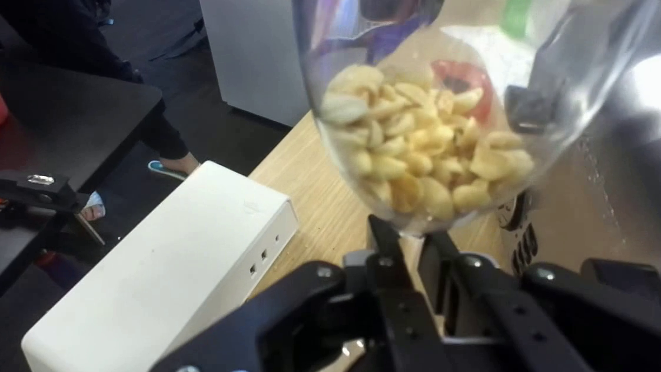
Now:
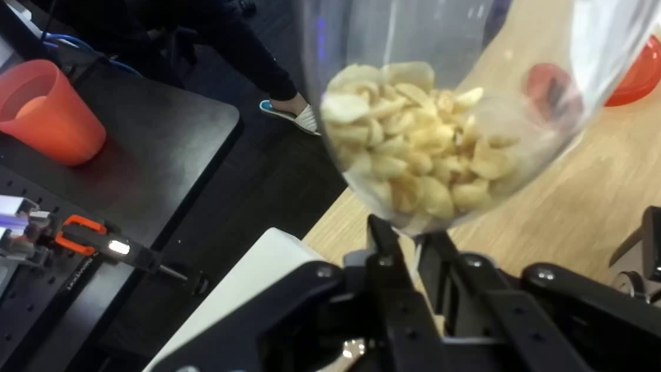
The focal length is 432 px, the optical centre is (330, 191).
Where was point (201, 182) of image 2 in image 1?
[121, 149]
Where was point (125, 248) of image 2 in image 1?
[48, 180]
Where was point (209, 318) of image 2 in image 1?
[150, 232]
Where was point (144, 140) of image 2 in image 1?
[53, 117]
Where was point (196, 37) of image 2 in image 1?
hidden
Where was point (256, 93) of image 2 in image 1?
[140, 159]
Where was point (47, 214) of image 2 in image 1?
out of view
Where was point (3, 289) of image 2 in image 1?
out of view
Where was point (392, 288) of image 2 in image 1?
on the gripper
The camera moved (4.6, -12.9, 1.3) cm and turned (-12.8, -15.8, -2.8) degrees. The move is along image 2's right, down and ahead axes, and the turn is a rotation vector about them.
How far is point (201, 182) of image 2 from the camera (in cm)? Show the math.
Same point in image 1: (121, 149)
Lens distortion: small
Corrected for the turn = (121, 149) rotated by (12.8, 15.8, 2.8) degrees = (252, 48)
Parallax in y = 48 - 182 = -134 px
Pixels from centre = 48 - 191 = -143 px
Depth = (focal length · move down - pixels from centre · move ahead) / parallax = (432 · (-12.9) - (-143) · 1.3) / (-134) = (-5572.8 - (-185.9)) / (-134) = -5386.9 / (-134) = 40.2 cm
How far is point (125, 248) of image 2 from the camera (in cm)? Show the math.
Same point in image 1: (48, 180)
Lens distortion: small
Corrected for the turn = (48, 180) rotated by (12.8, 15.8, 2.8) degrees = (192, 78)
Parallax in y = 78 - 248 = -170 px
Pixels from centre = 78 - 191 = -113 px
Depth = (focal length · move down - pixels from centre · move ahead) / parallax = (432 · (-12.9) - (-113) · 1.3) / (-170) = (-5572.8 - (-146.9)) / (-170) = -5425.9 / (-170) = 31.9 cm
